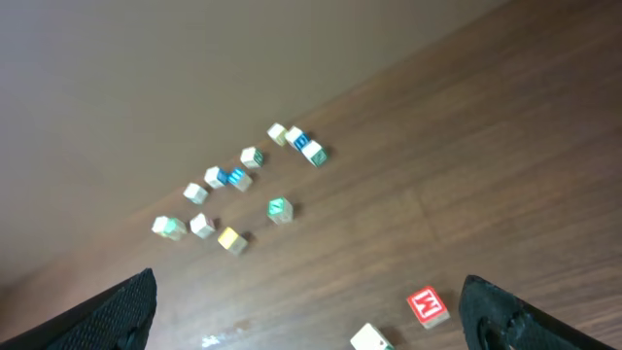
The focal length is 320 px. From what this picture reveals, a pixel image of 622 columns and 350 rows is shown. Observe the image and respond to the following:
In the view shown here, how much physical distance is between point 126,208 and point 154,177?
0.132 meters

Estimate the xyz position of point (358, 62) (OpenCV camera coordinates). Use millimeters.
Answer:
(101, -225, 634)

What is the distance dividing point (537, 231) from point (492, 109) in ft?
0.679

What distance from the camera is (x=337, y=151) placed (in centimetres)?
58.1

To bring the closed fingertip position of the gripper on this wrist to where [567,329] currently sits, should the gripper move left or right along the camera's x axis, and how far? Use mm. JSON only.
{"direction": "right", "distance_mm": 52}

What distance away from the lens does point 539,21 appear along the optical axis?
0.535 m

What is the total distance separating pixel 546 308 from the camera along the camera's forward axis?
1.032ft

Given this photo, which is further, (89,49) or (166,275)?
(166,275)

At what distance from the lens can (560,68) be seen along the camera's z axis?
46.6 cm

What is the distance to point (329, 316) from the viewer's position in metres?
0.412

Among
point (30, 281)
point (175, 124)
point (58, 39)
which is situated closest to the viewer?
point (58, 39)

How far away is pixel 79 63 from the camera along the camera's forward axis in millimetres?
523

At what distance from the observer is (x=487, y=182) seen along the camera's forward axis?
0.418 metres

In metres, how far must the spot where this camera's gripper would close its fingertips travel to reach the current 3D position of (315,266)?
0.384

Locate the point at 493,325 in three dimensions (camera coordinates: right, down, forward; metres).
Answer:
(0.046, 0.038, 0.078)

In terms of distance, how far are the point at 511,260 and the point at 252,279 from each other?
36.1cm

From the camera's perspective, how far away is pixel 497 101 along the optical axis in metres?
0.483

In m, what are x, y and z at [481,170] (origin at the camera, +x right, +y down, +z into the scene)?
(0.239, -0.005, 0.431)

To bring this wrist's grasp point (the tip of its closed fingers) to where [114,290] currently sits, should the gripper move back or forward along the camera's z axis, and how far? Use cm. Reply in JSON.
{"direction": "back", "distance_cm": 1.7}

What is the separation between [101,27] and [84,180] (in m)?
0.358

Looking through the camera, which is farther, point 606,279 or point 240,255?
point 240,255

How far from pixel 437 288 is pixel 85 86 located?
646mm

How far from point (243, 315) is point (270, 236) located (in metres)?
0.129

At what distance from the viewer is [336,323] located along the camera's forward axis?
15.88 inches

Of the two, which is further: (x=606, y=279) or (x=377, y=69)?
(x=377, y=69)

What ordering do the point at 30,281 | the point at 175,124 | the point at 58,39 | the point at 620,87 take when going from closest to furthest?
1. the point at 620,87
2. the point at 58,39
3. the point at 175,124
4. the point at 30,281

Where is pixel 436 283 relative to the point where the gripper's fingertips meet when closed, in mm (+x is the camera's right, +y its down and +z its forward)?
(154, 95, 280)
